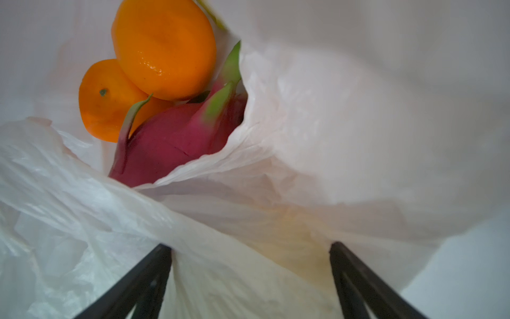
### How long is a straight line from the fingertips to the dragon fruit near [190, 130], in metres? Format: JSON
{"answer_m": 0.072}

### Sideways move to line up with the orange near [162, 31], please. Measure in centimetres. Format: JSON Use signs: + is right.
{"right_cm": -5.8}

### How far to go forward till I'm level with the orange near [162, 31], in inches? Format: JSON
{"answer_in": 3.3}

